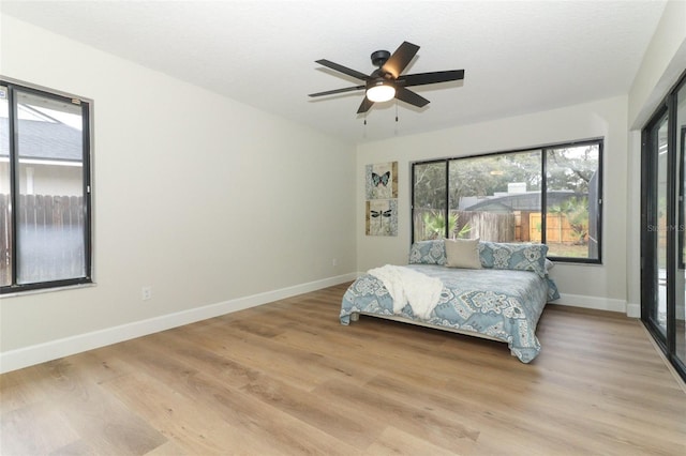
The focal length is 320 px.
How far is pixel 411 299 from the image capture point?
332cm

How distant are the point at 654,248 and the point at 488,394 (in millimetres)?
2656

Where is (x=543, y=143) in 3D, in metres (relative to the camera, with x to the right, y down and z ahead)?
(2.84, -1.19, 4.57)

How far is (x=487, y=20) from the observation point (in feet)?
8.22

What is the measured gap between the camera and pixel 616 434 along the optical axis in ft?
5.68

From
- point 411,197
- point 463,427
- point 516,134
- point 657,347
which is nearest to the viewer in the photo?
point 463,427

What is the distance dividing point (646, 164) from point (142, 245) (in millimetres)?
5492

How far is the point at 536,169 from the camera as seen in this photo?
15.6 feet

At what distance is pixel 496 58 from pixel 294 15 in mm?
1919

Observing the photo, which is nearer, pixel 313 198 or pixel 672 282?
pixel 672 282

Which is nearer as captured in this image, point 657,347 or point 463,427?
point 463,427

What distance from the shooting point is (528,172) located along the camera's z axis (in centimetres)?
481

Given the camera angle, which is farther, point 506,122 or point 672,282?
point 506,122

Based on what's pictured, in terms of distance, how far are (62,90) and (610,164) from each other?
5974 mm

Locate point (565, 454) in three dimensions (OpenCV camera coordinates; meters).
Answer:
(1.09, 1.11, 1.59)

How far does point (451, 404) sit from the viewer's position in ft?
6.66

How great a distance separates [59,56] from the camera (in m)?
2.75

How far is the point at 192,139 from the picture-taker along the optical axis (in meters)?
3.71

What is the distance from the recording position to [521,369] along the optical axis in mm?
2516

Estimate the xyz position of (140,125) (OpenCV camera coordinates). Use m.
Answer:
(-2.05, -1.04, 3.28)

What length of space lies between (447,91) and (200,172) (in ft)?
10.1

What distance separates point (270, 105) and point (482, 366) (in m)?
3.86

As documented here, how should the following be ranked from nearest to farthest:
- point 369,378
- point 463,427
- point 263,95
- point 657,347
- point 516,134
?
1. point 463,427
2. point 369,378
3. point 657,347
4. point 263,95
5. point 516,134
